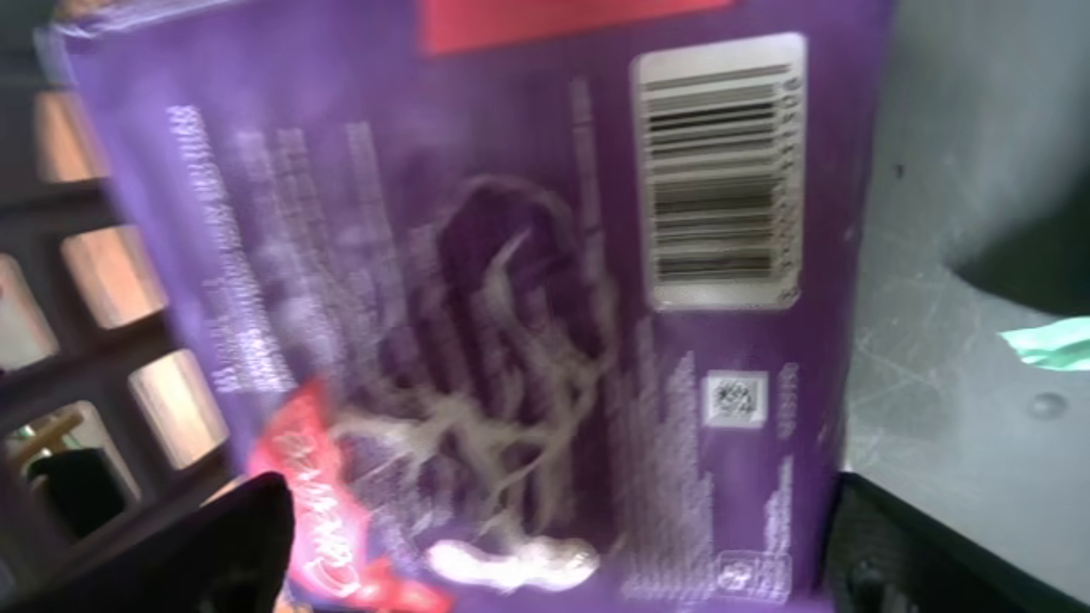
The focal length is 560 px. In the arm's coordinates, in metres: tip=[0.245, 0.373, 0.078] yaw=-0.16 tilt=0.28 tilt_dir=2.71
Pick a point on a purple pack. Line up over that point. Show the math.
Purple pack: pixel (494, 206)
Going straight down, the gripper lands at: (541, 503)
Gap right in the image ≈ -0.005 m
Gap up in the image ≈ 0.052 m
Image right, in the arm's axes = (cos(yaw), sin(yaw)) = (cos(-0.16), sin(-0.16)) = (0.987, -0.159)
Image up, in the arm's axes = (-sin(yaw), cos(yaw)) = (0.159, 0.987)
Move = gap right · image right + gap up · image up = -0.005 · (0.987, -0.159) + 0.052 · (0.159, 0.987) = (0.003, 0.052) m
Goal = tip + move = (0.245, 0.373) + (0.003, 0.052) = (0.248, 0.425) m
Length of the move = √(0.003² + 0.052²) = 0.052 m
Lined up before moving (within 0.02 m)? 0.052 ≥ 0.02, so no
